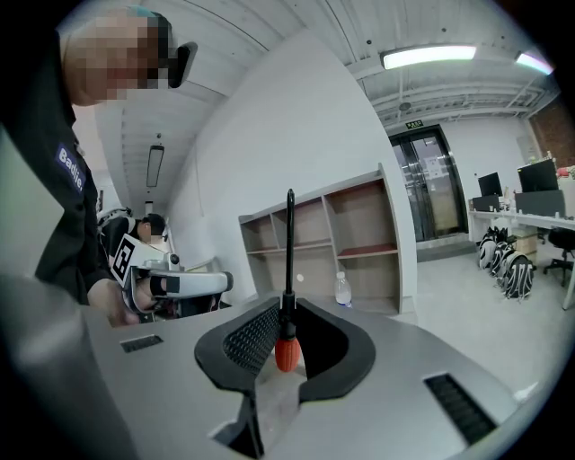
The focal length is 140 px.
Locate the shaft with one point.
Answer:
(290,243)

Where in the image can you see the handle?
(287, 352)

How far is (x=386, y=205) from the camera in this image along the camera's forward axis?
1.646 ft

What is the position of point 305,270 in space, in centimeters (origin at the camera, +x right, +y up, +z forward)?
(11.0, -24.6, 80.1)

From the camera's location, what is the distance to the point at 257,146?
0.877 metres

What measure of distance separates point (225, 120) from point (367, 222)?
5.118 feet

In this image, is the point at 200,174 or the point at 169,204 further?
the point at 169,204

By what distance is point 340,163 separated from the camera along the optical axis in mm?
589

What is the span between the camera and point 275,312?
9.7 centimetres

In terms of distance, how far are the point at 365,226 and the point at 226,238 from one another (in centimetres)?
116.5

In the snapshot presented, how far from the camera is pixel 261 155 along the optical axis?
86.6cm

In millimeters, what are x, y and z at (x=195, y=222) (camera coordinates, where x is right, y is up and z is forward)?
(-1306, 116, 1724)

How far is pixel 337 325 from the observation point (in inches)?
2.54

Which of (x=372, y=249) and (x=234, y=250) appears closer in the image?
(x=372, y=249)

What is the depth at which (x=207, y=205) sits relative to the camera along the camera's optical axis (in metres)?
1.420

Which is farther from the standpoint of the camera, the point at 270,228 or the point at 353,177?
the point at 270,228

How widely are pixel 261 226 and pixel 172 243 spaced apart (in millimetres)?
3651

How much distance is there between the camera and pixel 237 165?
1.028 meters

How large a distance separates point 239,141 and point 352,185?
1006mm
